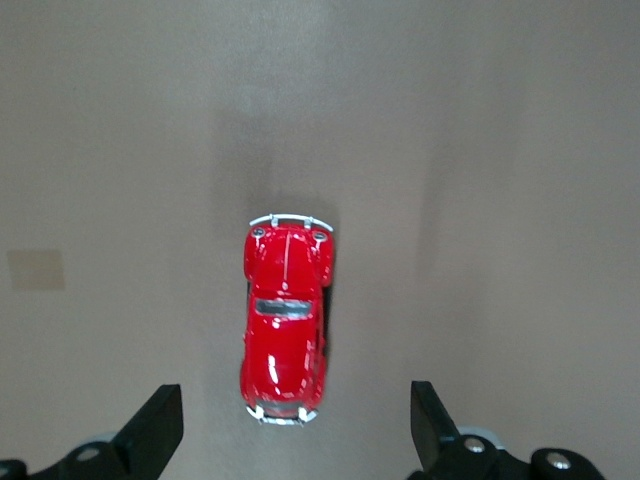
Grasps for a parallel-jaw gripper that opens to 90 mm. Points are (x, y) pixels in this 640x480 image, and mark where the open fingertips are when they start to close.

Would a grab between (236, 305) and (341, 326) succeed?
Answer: Yes

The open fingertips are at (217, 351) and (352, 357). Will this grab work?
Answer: Yes

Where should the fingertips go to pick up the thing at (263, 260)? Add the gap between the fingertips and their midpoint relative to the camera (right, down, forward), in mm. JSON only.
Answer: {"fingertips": [[230, 317], [343, 323]], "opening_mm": 61, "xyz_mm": [-20, 41, 211]}

